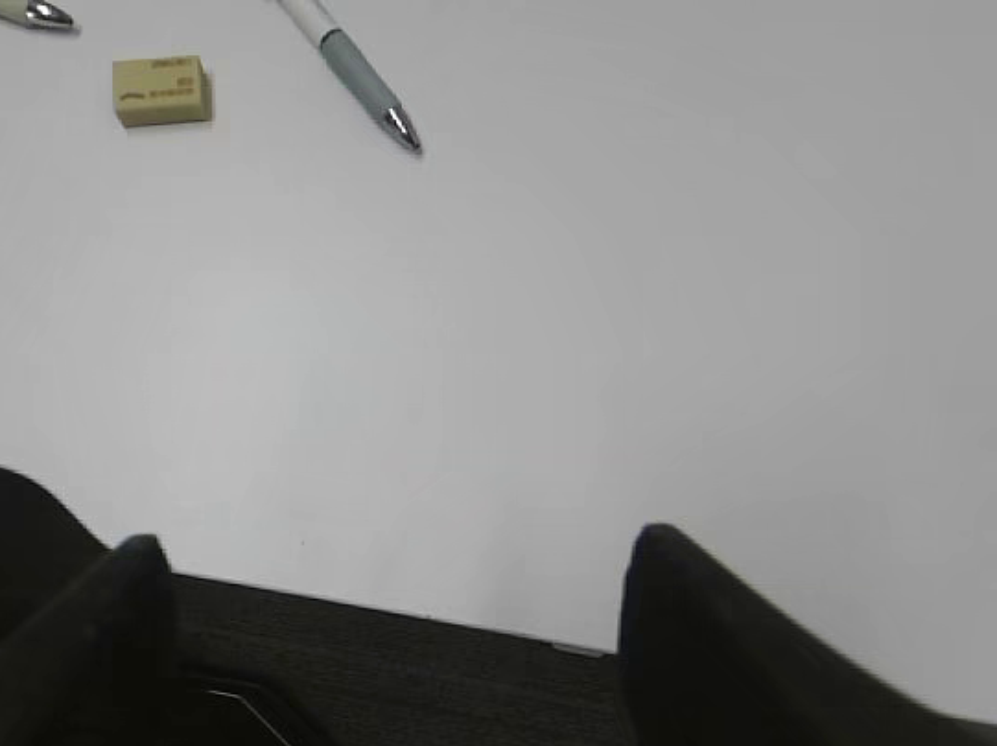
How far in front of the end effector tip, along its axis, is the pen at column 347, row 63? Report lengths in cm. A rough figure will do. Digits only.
26
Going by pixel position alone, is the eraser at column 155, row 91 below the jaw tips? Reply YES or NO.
NO.
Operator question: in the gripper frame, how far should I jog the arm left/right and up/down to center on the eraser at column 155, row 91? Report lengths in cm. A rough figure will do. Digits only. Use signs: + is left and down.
[8, -4]
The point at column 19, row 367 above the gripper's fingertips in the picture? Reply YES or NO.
YES.
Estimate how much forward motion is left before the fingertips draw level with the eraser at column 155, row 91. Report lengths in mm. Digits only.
249
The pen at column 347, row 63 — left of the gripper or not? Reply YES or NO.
YES.
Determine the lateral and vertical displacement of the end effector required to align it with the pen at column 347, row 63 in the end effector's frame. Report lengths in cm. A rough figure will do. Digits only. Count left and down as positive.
[1, -5]
